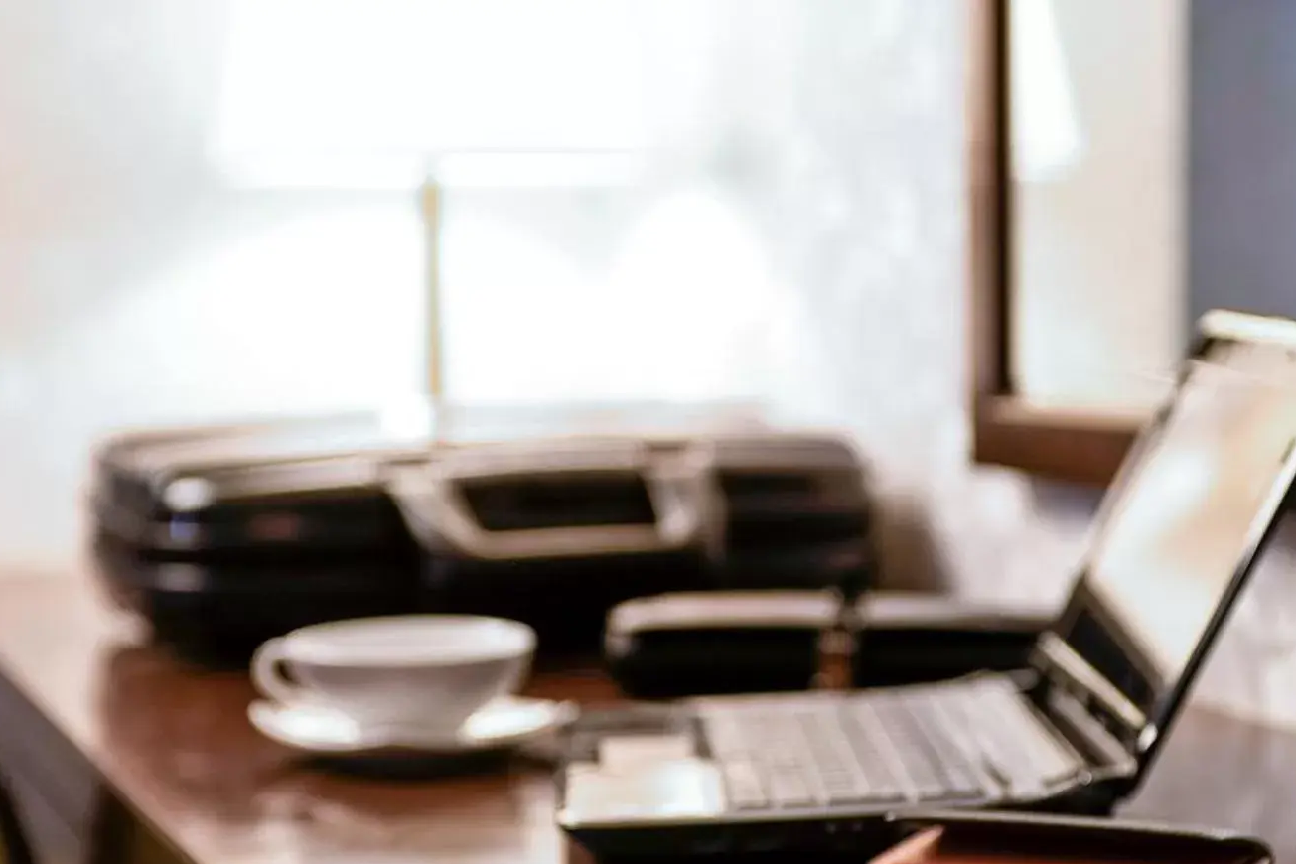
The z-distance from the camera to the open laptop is 1.8m.
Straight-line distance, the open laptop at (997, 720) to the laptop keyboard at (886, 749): 0.1m.
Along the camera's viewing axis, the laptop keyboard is 1.7m out.
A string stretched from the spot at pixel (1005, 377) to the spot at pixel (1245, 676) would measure 0.4m.
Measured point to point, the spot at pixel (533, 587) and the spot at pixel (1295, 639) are 0.5m apart.
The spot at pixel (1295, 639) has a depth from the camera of 1.9m.
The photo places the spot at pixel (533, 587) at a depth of 2.2m.
